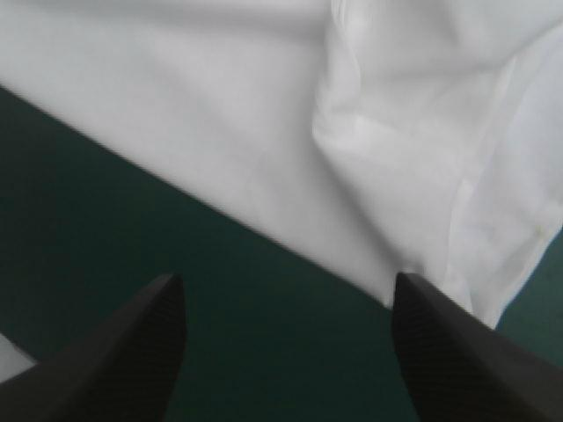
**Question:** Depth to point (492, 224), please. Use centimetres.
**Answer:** 20.9 centimetres

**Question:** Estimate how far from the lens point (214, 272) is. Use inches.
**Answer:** 10.0 inches

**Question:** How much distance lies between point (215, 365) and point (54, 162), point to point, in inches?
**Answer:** 6.4 inches

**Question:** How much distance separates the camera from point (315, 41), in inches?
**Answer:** 8.9 inches

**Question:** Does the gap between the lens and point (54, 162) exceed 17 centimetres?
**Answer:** yes

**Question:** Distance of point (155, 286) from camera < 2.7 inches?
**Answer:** no

